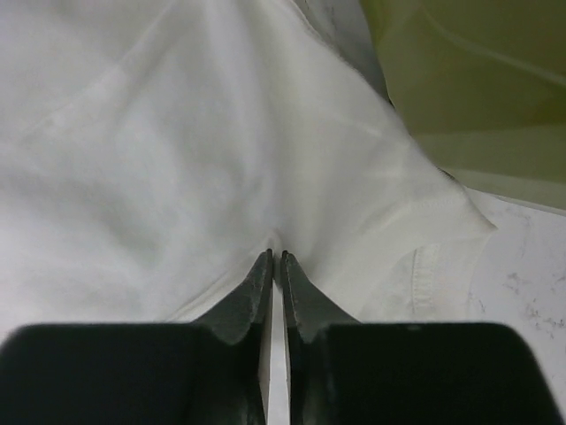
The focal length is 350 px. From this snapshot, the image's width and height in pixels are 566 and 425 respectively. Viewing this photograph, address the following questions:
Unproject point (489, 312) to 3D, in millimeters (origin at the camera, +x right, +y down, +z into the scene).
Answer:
(104, 50, 171)

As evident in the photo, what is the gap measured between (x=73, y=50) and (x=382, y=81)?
0.12 metres

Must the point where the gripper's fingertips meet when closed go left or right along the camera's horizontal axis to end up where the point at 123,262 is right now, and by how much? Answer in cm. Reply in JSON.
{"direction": "left", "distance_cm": 6.8}

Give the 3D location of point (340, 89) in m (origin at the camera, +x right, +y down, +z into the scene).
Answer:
(0.023, -0.049, 0.137)

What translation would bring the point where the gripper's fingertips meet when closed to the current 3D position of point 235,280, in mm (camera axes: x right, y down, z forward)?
(-19, 9, 6)

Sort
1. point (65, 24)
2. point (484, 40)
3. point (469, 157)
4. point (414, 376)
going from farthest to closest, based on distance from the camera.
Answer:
point (65, 24) > point (469, 157) > point (484, 40) > point (414, 376)

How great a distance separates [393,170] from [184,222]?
0.09m

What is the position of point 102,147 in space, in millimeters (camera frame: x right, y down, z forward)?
(-75, -28, 144)

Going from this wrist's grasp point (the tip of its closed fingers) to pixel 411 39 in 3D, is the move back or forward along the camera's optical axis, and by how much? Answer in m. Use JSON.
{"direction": "back", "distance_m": 0.055}

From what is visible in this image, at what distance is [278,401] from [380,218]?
104 millimetres

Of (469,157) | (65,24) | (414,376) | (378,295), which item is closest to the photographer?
(414,376)

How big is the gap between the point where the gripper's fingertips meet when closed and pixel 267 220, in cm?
1.8

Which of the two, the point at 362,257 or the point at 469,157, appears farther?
the point at 362,257

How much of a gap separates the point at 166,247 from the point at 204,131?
0.175 feet

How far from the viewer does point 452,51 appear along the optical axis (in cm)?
8.1

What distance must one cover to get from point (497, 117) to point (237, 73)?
97mm

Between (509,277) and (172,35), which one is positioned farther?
(509,277)

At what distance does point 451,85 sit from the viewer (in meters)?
0.09

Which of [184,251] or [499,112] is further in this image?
[184,251]

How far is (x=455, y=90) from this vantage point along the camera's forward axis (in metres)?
0.09

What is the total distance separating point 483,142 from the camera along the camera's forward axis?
90 mm

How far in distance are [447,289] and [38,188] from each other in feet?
0.63

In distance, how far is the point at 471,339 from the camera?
33 mm

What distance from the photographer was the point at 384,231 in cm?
15.0

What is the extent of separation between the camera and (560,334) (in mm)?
176

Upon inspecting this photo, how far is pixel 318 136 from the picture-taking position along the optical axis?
0.475 feet

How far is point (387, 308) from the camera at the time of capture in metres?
0.17
